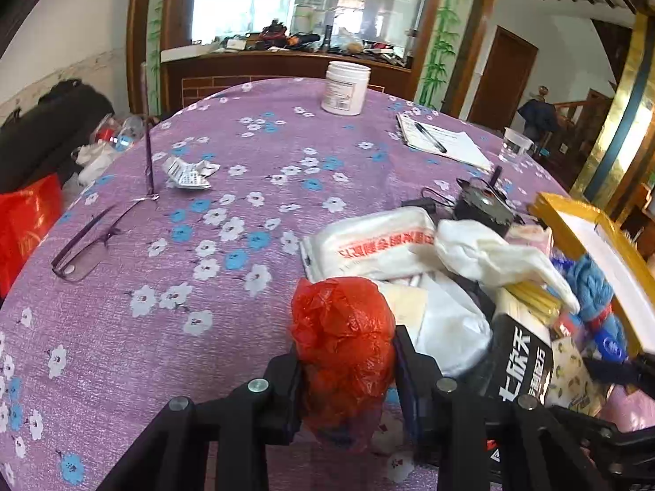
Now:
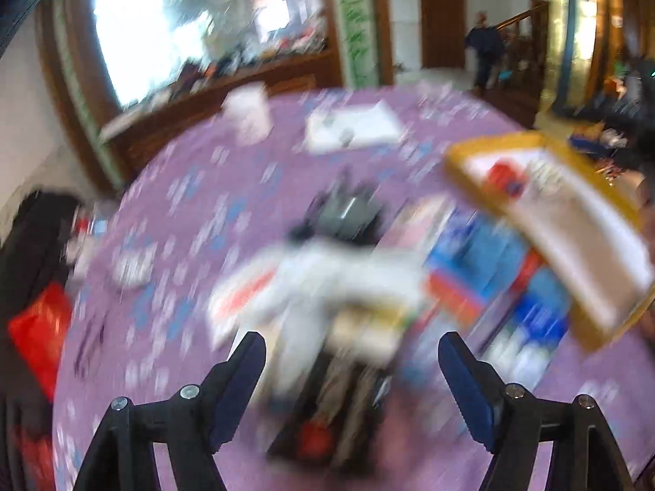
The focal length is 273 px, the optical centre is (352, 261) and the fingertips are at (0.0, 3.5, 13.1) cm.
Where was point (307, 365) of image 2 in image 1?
[478, 333]
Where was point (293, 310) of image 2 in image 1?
[436, 279]
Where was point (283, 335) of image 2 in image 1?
[433, 301]
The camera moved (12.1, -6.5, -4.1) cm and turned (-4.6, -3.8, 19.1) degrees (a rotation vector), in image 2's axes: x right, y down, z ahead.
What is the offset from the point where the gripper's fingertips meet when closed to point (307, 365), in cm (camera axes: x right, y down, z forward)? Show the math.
In image 1: (478, 333)
Lens distortion: significant, but it mostly cancels in the depth
Without the rotation = (478, 333) rotated by (4.6, 3.8, -19.1) degrees = (512, 264)
Disparity in x = 512 - 307 = 205 px
Pixels from centre = 512 - 352 = 160 px
Depth = (focal length · move right - pixels from centre · move ahead) / disparity = (273 · 12.1 - 160 · (-4.1)) / 205 = (3303.3 - (-656)) / 205 = 3959.3 / 205 = 19.3 cm
Right of the camera ≈ -3.4 cm
Down from the camera ≈ 7.8 cm
Offset = (right, down, depth) - fingertips = (-3.4, 7.8, 19.3) - (0.0, 3.5, 13.1) = (-3.4, 4.3, 6.2) cm
If I closed now, would that point be between the fingertips? no
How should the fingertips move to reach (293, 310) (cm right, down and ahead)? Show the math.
In image 1: (436, 279)
Lens distortion: small
Without the rotation = (436, 279) rotated by (4.6, 3.8, -19.1) degrees = (454, 225)
Disparity in x = 454 - 293 = 161 px
Pixels from centre = 454 - 352 = 102 px
Depth = (focal length · move right - pixels from centre · move ahead) / disparity = (273 · 12.1 - 102 · (-4.1)) / 161 = (3303.3 - (-418.2)) / 161 = 3721.5 / 161 = 23.1 cm
Right of the camera = (x - centre x) · depth / focal length = (293 - 352) · 23.1 / 273 = -5.0 cm
Down from the camera = (y - centre y) · depth / focal length = (310 - 261) · 23.1 / 273 = 4.1 cm
Offset = (right, down, depth) - fingertips = (-5.0, 4.1, 23.1) - (0.0, 3.5, 13.1) = (-5.0, 0.6, 10.0) cm
If I closed now, would that point be between the fingertips? no
